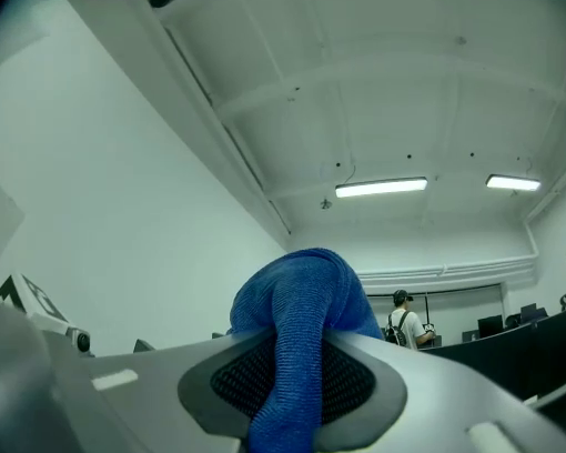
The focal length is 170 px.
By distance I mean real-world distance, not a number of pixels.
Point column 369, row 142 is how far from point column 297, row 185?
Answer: 130.1cm
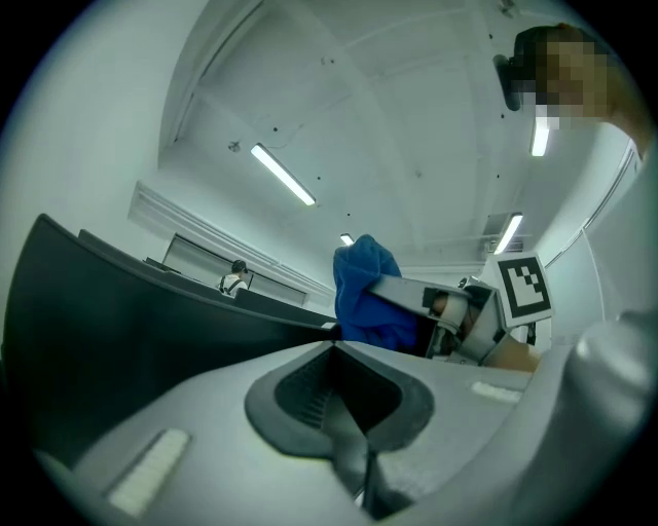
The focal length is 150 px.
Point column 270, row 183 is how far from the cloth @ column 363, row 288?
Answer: 330.0cm
